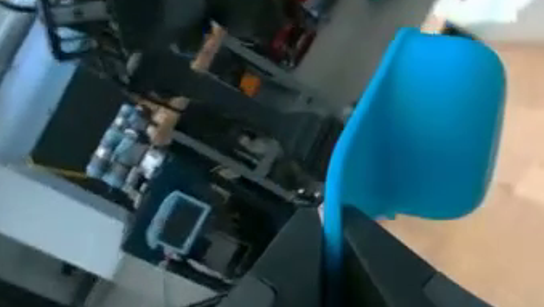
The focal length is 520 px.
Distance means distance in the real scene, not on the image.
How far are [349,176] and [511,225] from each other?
1.506ft

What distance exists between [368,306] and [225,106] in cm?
64.4

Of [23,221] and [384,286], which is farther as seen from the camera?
[23,221]

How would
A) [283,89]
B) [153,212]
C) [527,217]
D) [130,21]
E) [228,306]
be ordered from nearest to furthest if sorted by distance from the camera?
[228,306], [130,21], [527,217], [153,212], [283,89]

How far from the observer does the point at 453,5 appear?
26.77 inches

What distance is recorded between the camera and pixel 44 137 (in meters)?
4.744

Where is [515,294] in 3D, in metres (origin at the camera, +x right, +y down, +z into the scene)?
(0.217, 0.126, 0.465)

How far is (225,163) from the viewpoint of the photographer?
2921mm

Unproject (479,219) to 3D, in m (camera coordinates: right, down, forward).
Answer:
(0.220, 0.070, 0.554)

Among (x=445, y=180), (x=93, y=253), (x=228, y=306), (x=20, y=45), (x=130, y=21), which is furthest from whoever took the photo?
(x=93, y=253)

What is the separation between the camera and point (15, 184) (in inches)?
194.07

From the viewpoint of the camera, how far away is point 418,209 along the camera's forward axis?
13.1 cm

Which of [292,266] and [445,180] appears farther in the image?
[445,180]

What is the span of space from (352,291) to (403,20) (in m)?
3.273

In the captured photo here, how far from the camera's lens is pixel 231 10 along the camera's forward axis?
0.342m

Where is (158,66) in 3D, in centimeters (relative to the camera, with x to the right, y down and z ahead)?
(-15.5, -11.8, 70.2)

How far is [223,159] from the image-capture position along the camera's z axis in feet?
9.549

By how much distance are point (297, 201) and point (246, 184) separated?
0.315m

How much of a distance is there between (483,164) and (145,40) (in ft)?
0.803

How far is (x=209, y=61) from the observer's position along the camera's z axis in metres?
2.688

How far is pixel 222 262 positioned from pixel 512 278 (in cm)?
256.2

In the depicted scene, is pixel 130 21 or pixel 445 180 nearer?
pixel 445 180

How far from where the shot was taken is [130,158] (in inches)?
107.59
